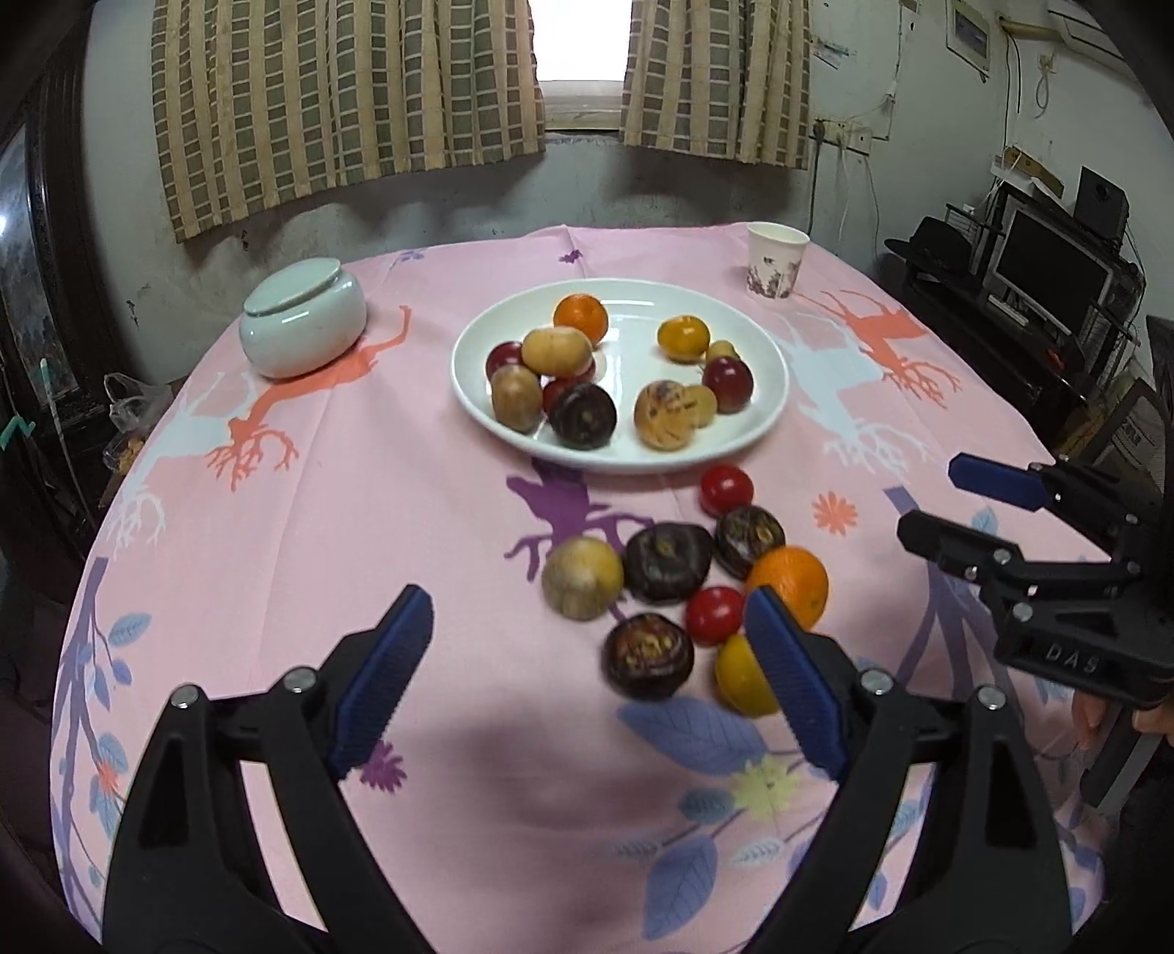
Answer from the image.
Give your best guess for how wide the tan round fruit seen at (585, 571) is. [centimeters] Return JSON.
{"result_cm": 3.8}
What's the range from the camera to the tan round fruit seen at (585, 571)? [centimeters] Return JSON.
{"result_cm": 20.5}
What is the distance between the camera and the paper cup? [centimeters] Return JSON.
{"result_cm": 40.4}
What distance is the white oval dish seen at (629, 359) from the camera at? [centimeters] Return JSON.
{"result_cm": 36.6}
